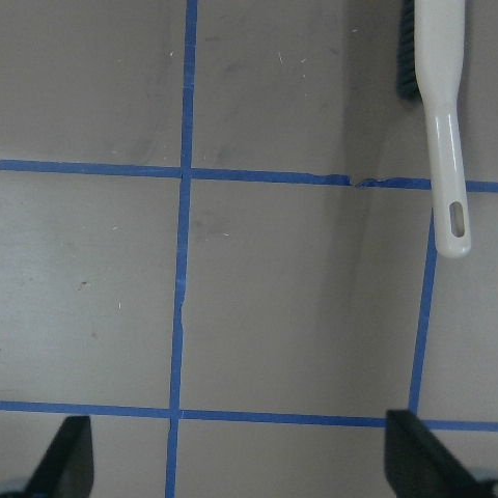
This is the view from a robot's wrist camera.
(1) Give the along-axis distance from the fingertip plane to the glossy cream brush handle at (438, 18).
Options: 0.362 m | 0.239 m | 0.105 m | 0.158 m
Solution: 0.239 m
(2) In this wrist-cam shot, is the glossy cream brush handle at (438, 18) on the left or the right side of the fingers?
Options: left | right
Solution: right
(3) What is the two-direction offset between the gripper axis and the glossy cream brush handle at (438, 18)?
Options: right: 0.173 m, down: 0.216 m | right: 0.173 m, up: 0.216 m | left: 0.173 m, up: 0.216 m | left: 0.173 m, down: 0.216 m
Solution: right: 0.173 m, up: 0.216 m
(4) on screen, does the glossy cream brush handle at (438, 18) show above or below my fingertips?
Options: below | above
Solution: above
